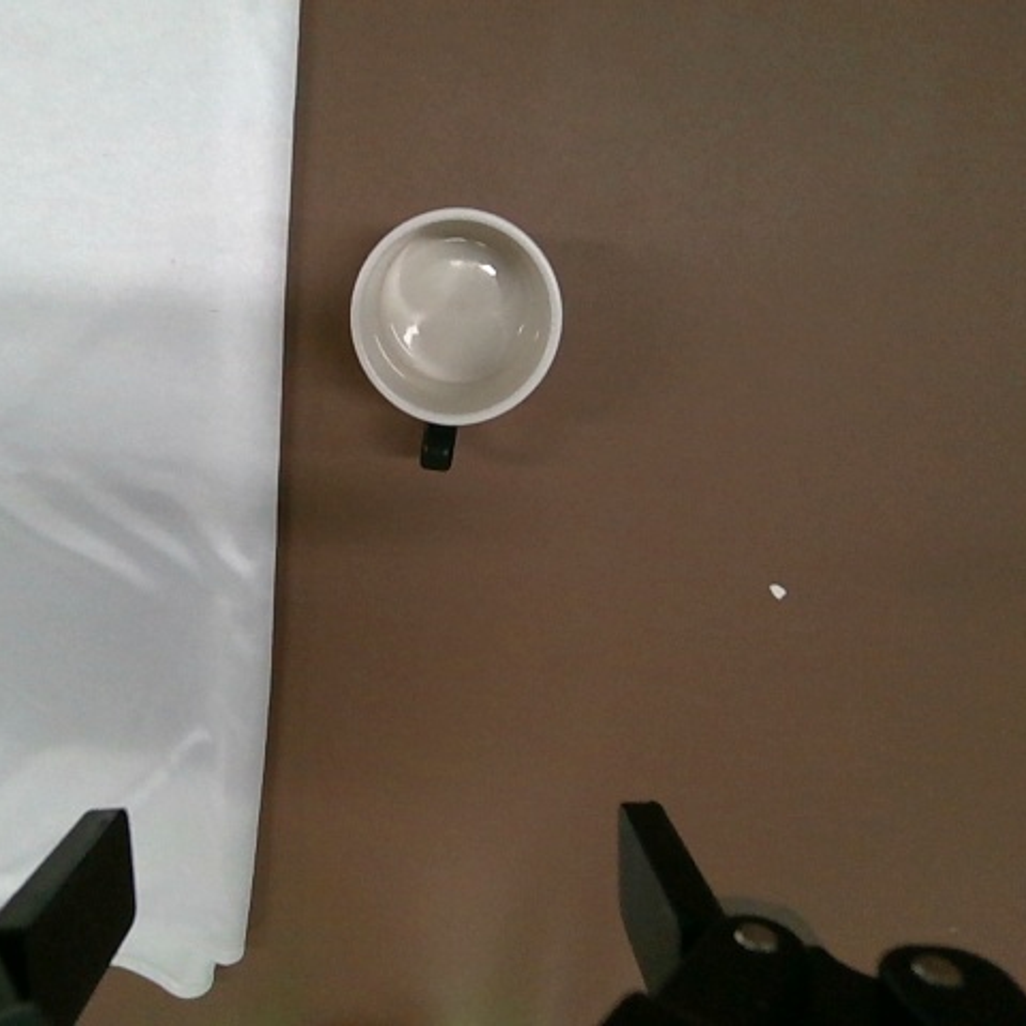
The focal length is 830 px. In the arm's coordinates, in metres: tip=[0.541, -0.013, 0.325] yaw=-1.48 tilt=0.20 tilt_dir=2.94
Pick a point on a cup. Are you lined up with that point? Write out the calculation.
Cup: at (458, 293)
Spot straight below the gripper: (436, 470)
Error right in the picture ≈ 0.011 m
Error up in the picture ≈ 0.085 m
Picture right, in the arm's axes = (cos(yaw), sin(yaw)) = (cos(-1.48), sin(-1.48)) = (0.091, -0.996)
Picture up, in the arm's axes = (-sin(yaw), cos(yaw)) = (0.996, 0.091)
Move = error right × picture right + error up × picture up = 0.011 × (0.091, -0.996) + 0.085 × (0.996, 0.091) = (0.086, -0.003) m
Goal = tip + move = (0.541, -0.013) + (0.086, -0.003) = (0.627, -0.016) m
Length of the move = √(0.086² + (-0.003)²) = 0.086 m
Lined up (within 0.02 m)? 0.086 ≥ 0.02, so no
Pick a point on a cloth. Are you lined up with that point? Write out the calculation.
Cloth: at (16, 208)
Spot straight below the gripper: (436, 470)
Error right in the picture ≈ -0.228 m
Error up in the picture ≈ 0.134 m
Picture right, in the arm's axes = (cos(yaw), sin(yaw)) = (cos(-1.48), sin(-1.48)) = (0.091, -0.996)
Picture up, in the arm's axes = (-sin(yaw), cos(yaw)) = (0.996, 0.091)
Move = error right × picture right + error up × picture up = -0.228 × (0.091, -0.996) + 0.134 × (0.996, 0.091) = (0.113, 0.239) m
Goal = tip + move = (0.541, -0.013) + (0.113, 0.239) = (0.654, 0.226) m
Length of the move = √(0.113² + 0.239²) = 0.264 m
Lined up (within 0.02 m)? 0.264 ≥ 0.02, so no
